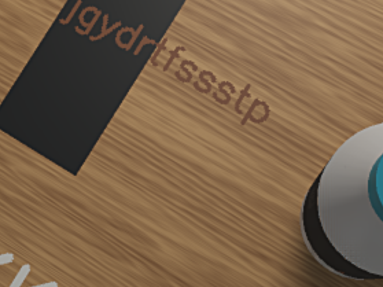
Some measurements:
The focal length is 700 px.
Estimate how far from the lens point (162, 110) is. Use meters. 0.335 meters
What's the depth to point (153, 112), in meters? 0.336 meters
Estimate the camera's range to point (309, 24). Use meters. 0.340 meters
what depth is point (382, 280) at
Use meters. 0.313 meters
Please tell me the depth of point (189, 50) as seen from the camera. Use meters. 0.341 meters
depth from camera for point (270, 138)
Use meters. 0.329 meters
